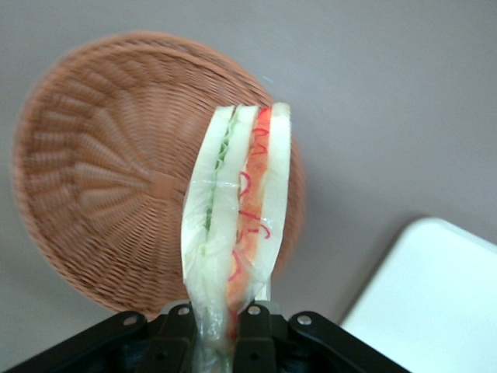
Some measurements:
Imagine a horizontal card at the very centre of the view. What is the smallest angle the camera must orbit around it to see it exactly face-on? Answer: 13°
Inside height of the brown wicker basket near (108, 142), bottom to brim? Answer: 49 mm
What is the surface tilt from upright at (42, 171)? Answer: 33°
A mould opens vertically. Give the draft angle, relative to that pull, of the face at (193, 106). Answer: 83°
